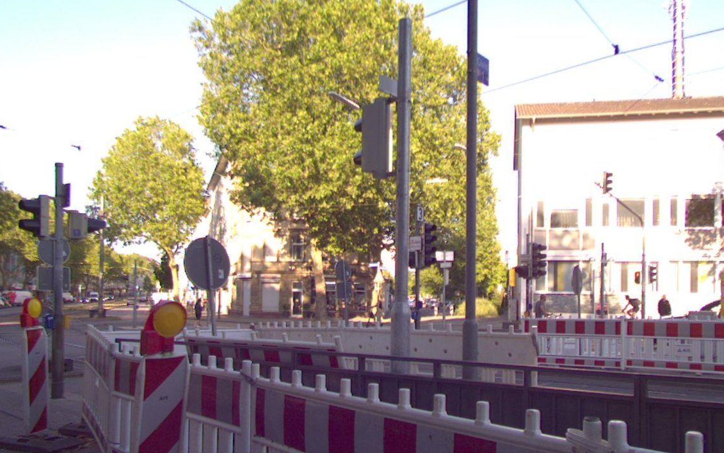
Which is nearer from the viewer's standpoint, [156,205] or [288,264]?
[288,264]

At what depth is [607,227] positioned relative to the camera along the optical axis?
3930cm

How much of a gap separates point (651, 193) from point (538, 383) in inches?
1366

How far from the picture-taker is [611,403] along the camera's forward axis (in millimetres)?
9088

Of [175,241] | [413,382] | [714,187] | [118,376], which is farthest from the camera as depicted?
[175,241]

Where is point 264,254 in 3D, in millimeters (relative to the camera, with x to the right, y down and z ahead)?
(-8192, 2343, 54122)

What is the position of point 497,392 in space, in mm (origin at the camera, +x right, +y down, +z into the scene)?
(2254, 2670, 10344)

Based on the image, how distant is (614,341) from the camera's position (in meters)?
13.3

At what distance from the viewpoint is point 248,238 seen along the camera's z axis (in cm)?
5461

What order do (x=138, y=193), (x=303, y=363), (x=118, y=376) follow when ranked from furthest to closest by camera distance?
(x=138, y=193) → (x=303, y=363) → (x=118, y=376)

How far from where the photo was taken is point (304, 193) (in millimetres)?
35555

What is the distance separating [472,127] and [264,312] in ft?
165

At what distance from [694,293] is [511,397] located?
31.4 metres

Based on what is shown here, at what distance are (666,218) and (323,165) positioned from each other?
65.5ft

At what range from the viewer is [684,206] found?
119ft

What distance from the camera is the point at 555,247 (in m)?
37.6

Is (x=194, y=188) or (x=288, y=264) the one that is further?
(x=194, y=188)

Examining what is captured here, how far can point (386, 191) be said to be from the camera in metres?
36.9

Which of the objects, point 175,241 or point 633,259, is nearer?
point 633,259

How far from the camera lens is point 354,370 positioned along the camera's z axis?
16.5 ft

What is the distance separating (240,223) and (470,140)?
51.7m

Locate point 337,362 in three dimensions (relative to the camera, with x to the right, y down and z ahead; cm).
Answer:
(-20, 107, 513)

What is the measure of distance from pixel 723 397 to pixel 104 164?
62.0 meters
